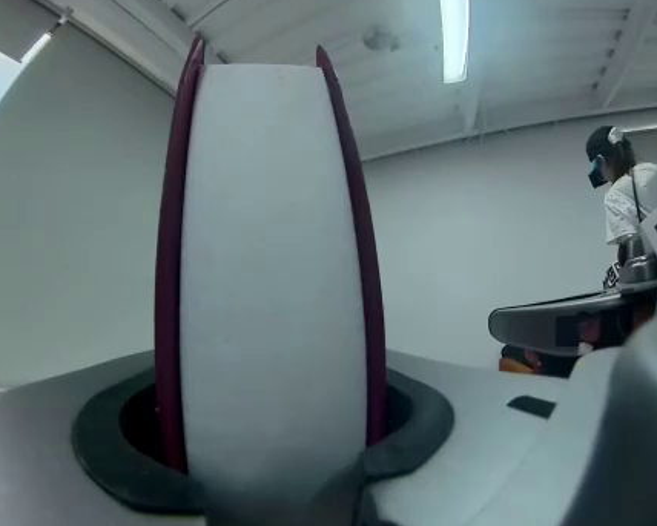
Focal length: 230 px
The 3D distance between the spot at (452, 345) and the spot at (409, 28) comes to 8.7 feet.
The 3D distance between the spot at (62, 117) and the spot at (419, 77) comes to 8.6 feet.
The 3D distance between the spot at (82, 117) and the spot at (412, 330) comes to 9.8 feet.
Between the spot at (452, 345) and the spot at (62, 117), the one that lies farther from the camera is the spot at (452, 345).
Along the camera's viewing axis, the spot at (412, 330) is 7.5 feet out.
